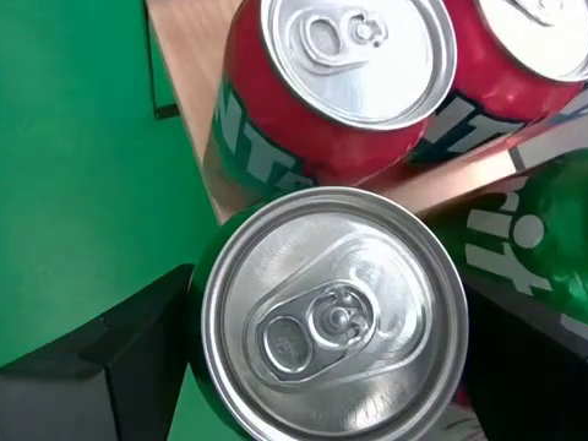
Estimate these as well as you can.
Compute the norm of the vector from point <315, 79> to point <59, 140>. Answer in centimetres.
30.6 centimetres.
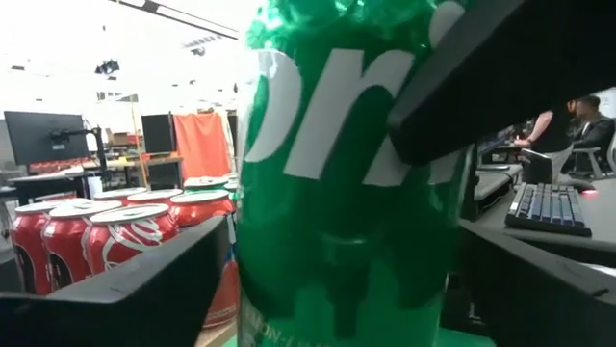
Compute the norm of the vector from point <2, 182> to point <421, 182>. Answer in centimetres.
336.0 centimetres.
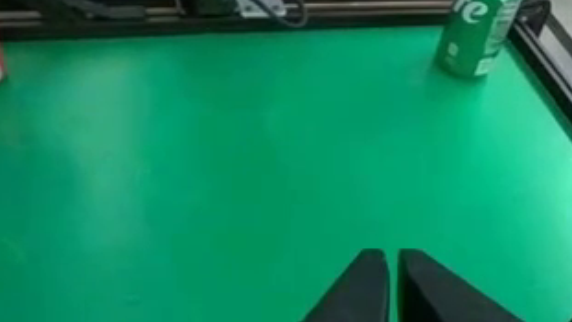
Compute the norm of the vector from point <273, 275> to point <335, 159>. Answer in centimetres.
13.8 centimetres.
